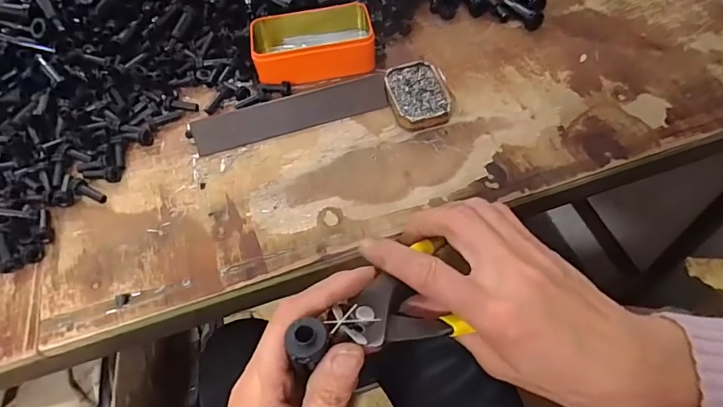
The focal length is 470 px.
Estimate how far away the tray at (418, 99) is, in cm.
53.0
